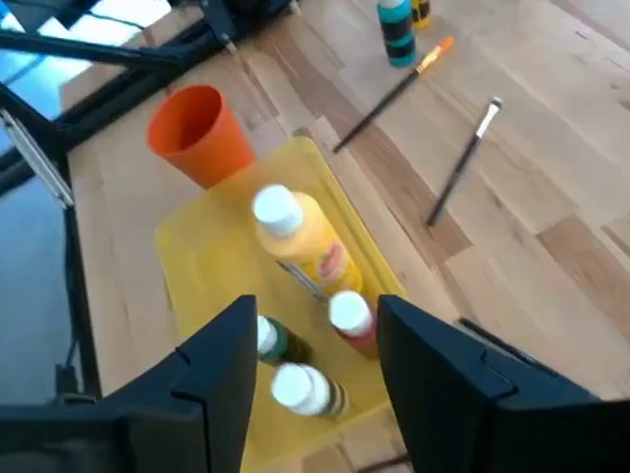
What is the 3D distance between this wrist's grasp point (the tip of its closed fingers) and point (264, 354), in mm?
224

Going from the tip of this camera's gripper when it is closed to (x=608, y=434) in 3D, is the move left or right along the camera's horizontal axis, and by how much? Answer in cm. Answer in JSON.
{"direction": "right", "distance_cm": 2.6}

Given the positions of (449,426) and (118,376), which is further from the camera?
(118,376)

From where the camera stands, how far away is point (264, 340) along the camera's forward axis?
30.8 centimetres

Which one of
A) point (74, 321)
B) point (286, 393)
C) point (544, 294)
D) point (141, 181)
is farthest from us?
point (141, 181)

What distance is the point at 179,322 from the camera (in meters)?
0.381

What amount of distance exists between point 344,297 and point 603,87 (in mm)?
334

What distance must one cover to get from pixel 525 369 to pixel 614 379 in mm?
324

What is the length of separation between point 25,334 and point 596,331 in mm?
1892

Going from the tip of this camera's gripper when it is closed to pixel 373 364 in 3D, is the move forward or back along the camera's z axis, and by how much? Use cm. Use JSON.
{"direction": "forward", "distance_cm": 26.6}

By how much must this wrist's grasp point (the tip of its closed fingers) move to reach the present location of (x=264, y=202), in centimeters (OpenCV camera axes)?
(-3.5, -4.0, 16.4)

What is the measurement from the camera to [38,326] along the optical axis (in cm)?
159.4

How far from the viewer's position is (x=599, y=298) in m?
0.347

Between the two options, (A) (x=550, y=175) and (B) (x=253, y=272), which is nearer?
(A) (x=550, y=175)

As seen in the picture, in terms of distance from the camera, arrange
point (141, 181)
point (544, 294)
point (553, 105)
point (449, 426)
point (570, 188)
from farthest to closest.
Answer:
point (141, 181)
point (553, 105)
point (570, 188)
point (544, 294)
point (449, 426)

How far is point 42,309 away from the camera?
5.338ft

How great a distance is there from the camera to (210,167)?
412 mm

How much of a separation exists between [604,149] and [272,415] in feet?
1.253

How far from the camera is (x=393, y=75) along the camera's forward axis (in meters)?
0.508

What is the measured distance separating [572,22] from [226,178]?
396 millimetres

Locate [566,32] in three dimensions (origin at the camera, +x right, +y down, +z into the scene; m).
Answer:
(0.260, -0.213, 0.460)

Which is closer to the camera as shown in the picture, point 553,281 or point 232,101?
point 553,281

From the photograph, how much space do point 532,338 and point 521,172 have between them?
154 mm

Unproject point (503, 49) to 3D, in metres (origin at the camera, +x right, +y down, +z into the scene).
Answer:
(0.203, -0.203, 0.475)

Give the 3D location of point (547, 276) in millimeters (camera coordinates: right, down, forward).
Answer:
(192, 33, 365)

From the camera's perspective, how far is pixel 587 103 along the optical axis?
41.9 cm

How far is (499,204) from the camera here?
0.404 meters
